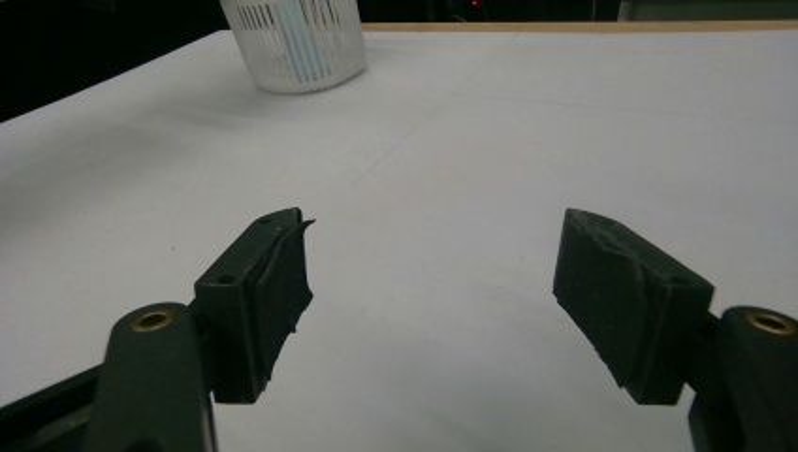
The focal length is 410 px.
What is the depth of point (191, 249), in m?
0.23
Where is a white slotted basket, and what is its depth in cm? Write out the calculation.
Position in the image: (298, 34)
Edges: (239, 47), (364, 47)
Apparent span = 364 - 239 = 125 px
Actual span: about 11.5 cm
Distance from the camera = focal length * actual span / apparent span = 410 * 11.5 / 125 = 37.7 cm
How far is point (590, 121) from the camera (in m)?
0.27
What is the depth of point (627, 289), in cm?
7.7
